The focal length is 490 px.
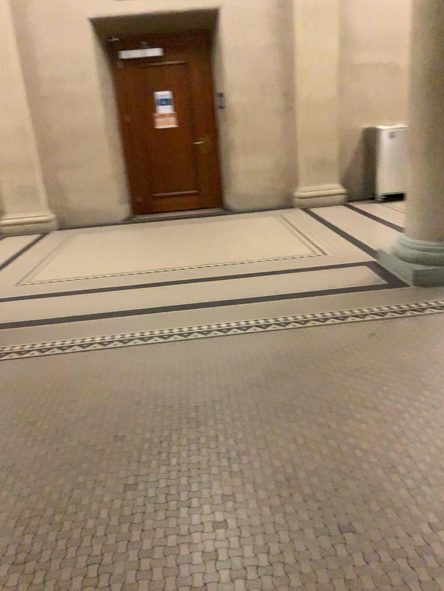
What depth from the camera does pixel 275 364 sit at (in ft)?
8.57

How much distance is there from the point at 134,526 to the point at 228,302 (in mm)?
2088

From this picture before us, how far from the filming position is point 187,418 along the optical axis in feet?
7.23

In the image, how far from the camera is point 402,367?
2477 mm

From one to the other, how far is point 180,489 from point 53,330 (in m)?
1.91

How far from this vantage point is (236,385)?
2.44 metres

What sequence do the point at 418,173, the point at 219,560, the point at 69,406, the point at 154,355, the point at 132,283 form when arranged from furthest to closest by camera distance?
the point at 132,283 > the point at 418,173 > the point at 154,355 > the point at 69,406 > the point at 219,560

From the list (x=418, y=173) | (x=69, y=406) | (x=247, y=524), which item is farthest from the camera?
(x=418, y=173)

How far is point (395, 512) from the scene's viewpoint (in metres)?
1.58

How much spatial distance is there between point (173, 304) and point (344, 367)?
1487 millimetres

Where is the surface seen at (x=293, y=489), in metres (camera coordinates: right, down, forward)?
(0.25, 0.70, 1.72)

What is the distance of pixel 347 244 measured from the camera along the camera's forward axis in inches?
187

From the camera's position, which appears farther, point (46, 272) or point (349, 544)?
point (46, 272)

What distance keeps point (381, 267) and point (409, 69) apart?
1455 mm

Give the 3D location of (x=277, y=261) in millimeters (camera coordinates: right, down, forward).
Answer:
(508, -253, 4426)

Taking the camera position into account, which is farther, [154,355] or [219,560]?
[154,355]

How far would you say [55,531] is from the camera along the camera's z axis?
1.63 meters

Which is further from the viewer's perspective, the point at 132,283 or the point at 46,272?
the point at 46,272

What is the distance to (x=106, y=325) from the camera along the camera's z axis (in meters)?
3.34

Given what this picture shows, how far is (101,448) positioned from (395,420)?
1227mm

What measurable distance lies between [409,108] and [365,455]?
8.51 ft

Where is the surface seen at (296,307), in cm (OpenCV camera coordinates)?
(51, 12, 338)

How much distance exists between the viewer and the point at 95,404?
2381 millimetres
